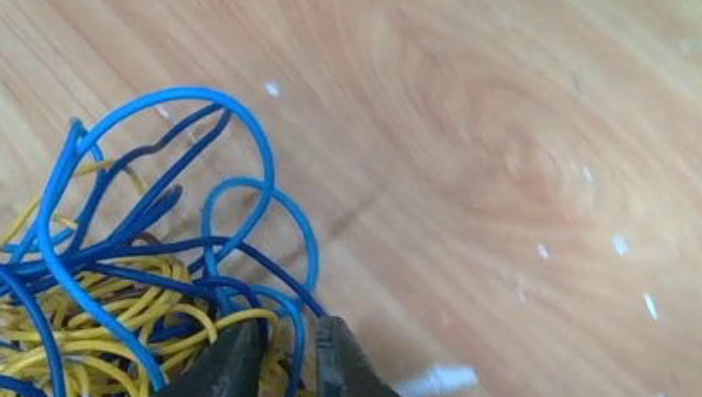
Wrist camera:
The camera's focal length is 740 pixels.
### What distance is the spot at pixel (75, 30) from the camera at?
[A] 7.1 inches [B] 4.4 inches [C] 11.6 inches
[A] 7.1 inches

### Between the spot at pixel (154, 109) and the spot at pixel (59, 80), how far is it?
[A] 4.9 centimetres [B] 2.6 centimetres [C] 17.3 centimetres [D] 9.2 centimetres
[B] 2.6 centimetres

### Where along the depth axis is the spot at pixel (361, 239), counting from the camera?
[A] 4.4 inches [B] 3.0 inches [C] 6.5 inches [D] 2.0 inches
[C] 6.5 inches

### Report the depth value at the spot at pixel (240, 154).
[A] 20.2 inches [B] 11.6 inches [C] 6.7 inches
[C] 6.7 inches

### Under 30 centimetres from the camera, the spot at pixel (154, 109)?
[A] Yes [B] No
[A] Yes

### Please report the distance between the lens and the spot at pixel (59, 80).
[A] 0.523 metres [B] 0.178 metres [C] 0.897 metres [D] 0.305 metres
[B] 0.178 metres

